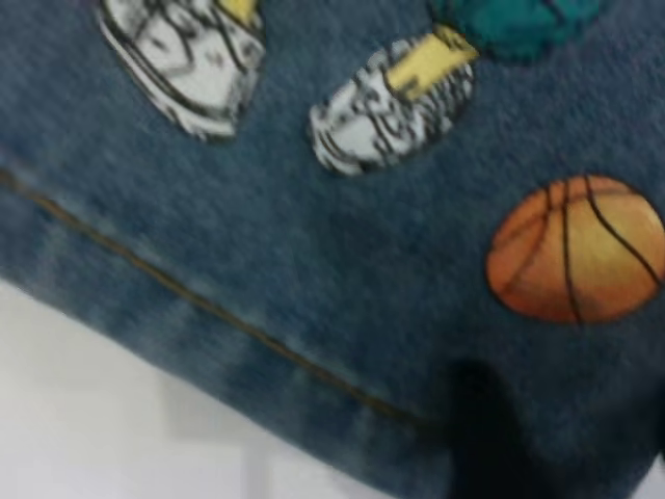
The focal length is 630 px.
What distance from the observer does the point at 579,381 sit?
0.12 m

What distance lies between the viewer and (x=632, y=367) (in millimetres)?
119

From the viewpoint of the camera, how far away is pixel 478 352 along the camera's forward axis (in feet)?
0.41
